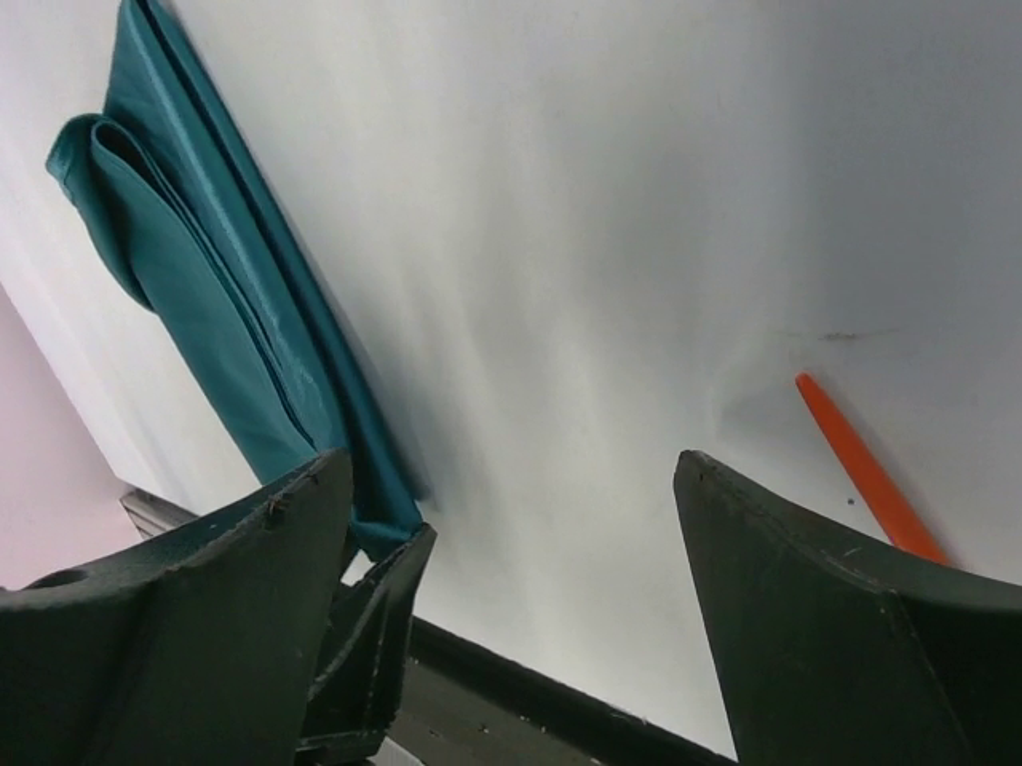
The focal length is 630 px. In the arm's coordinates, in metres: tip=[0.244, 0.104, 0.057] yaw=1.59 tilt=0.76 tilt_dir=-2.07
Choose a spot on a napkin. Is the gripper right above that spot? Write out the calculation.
Napkin: pixel (208, 288)
Spot straight below the gripper: (614, 384)
Gap right in the picture ≈ -0.232 m
Gap up in the picture ≈ -0.025 m (measured in the arm's xy plane; from this camera angle, the point appears above the landing spot)
Picture right, in the arm's axes = (cos(yaw), sin(yaw)) = (cos(1.59), sin(1.59)) = (-0.019, 1.000)
Picture up, in the arm's axes = (-sin(yaw), cos(yaw)) = (-1.000, -0.019)
Move = gap right * picture right + gap up * picture up = -0.232 * (-0.019, 1.000) + (-0.025) * (-1.000, -0.019) = (0.029, -0.232) m
Target = tip + move = (0.244, 0.104) + (0.029, -0.232) = (0.273, -0.128) m
Length of the move = sqrt(0.029^2 + (-0.232)^2) = 0.234 m
Lined up (within 0.02 m)? 0.234 >= 0.02, so no
